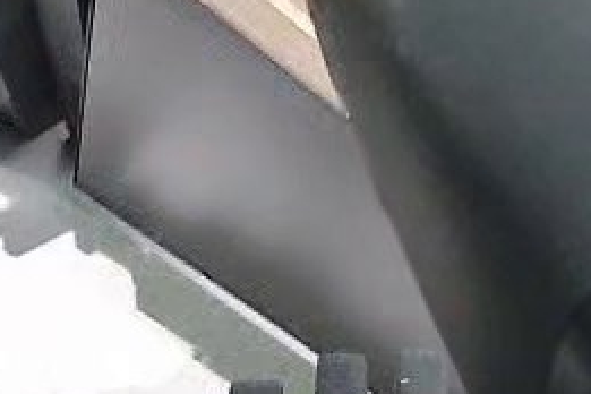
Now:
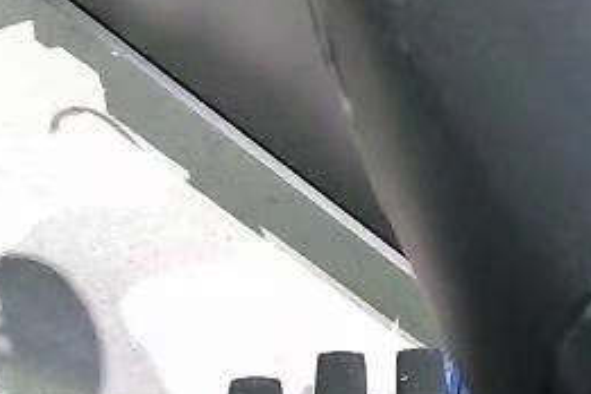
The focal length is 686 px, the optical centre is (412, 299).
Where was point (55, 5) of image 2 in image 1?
[94, 214]
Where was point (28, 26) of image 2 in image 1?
[70, 236]
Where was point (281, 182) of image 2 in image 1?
[291, 355]
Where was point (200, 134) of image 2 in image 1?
[218, 319]
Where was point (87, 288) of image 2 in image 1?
out of view
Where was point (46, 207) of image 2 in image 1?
out of view
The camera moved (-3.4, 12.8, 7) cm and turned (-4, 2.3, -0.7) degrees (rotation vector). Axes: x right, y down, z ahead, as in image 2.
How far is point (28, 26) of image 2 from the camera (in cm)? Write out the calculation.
Same point in image 1: (70, 236)
Lens distortion: small
Corrected for the turn = (70, 236) rotated by (4, -2.3, 0.7) degrees = (33, 181)
Disparity in y = 181 - 26 = 155 px
Pixels from centre = 181 - 299 = -118 px
Depth = (focal length · move down - pixels from centre · move ahead) / disparity = (686 · 12.8 - (-118) · 7) / 155 = (8780.8 - (-826)) / 155 = 9606.8 / 155 = 62.0 cm
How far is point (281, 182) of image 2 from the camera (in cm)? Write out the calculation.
Same point in image 1: (291, 355)
Lens distortion: small
Corrected for the turn = (291, 355) rotated by (4, -2.3, 0.7) degrees = (262, 306)
Disparity in y = 306 - 182 = 124 px
Pixels from centre = 306 - 299 = 7 px
Depth = (focal length · move down - pixels from centre · move ahead) / disparity = (686 · 12.8 - 7 · 7) / 124 = (8780.8 - 49) / 124 = 8731.8 / 124 = 70.4 cm
